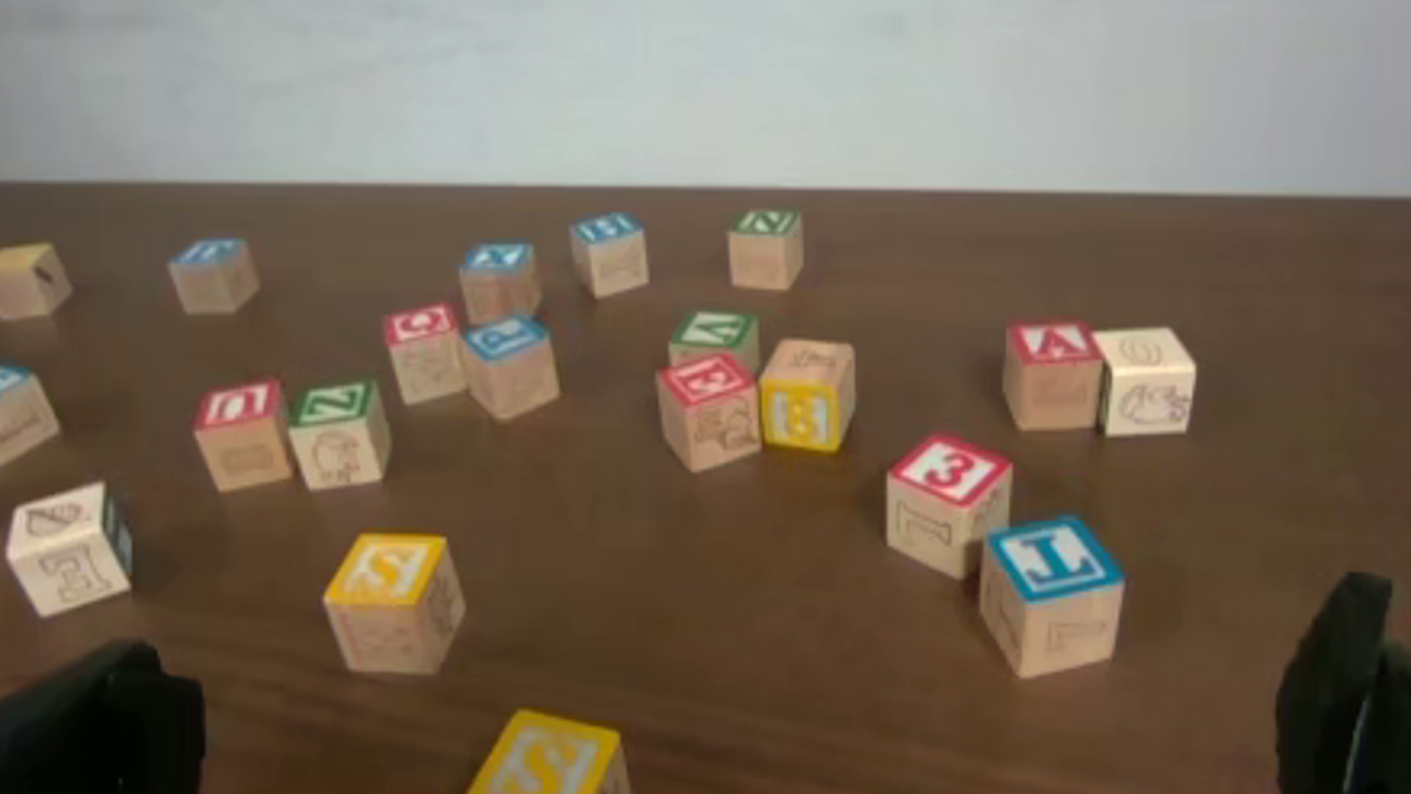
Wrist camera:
- If you edit the photo so the green-faced cube @ x=335, y=413 and the red-and-white cube @ x=949, y=483 trade places, would the red-and-white cube @ x=949, y=483 then be on the left or right of the green-faced cube @ x=335, y=413?
= left
- Along the camera's left-right direction, which way would the green-faced cube @ x=335, y=413 have to move to get farther from the red-and-white cube @ x=949, y=483: left or right?
= left
